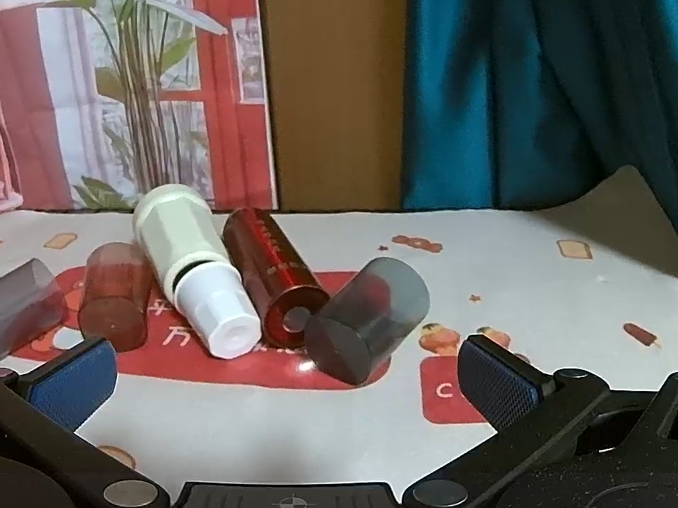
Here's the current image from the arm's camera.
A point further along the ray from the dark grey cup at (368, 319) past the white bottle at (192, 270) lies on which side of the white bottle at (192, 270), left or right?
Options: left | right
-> left
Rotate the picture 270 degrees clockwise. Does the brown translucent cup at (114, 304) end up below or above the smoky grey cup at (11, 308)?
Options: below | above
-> above
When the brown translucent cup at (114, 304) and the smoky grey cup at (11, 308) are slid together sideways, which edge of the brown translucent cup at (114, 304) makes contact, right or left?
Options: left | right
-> left
